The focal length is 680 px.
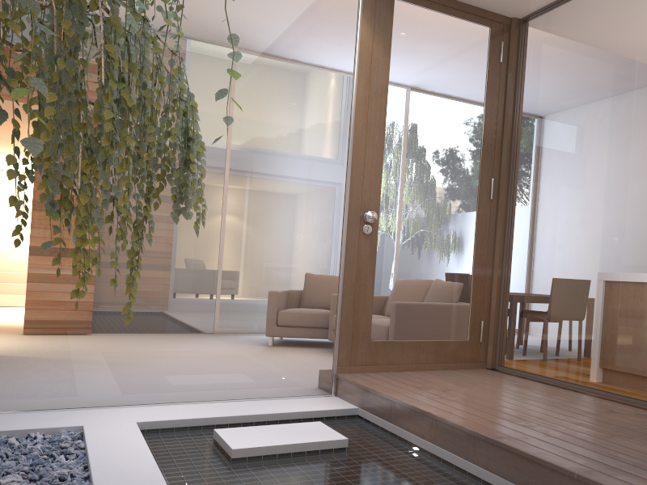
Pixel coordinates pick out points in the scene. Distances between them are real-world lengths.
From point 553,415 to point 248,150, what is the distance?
228 centimetres

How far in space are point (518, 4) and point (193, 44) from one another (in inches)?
79.4

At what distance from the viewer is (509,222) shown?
15.1 feet

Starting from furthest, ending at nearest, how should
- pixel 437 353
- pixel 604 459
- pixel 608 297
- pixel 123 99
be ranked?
pixel 437 353 → pixel 608 297 → pixel 604 459 → pixel 123 99

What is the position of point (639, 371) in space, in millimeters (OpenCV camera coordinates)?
(1629, 674, 3266)

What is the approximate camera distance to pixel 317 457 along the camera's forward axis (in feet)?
9.92

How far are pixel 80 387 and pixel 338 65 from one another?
2237 millimetres

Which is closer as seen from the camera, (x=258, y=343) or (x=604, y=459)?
(x=604, y=459)

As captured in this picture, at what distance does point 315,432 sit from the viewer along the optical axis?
3.29 metres

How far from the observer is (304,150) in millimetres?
4242

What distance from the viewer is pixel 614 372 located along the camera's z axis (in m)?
3.45

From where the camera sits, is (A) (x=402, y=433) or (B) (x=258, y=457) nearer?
(B) (x=258, y=457)

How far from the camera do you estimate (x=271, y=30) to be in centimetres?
420

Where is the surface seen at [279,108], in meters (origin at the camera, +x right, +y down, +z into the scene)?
(-0.24, -0.76, 4.20)

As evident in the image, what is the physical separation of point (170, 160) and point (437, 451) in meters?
1.78

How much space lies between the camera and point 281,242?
419 centimetres

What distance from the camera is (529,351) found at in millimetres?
4234

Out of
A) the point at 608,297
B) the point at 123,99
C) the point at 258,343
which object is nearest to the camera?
the point at 123,99

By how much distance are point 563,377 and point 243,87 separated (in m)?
2.51

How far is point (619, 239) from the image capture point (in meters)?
3.51

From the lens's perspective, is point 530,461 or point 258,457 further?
point 258,457

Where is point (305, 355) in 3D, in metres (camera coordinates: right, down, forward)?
(-0.09, 0.67, 4.22)

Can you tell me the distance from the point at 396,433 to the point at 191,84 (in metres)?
2.18
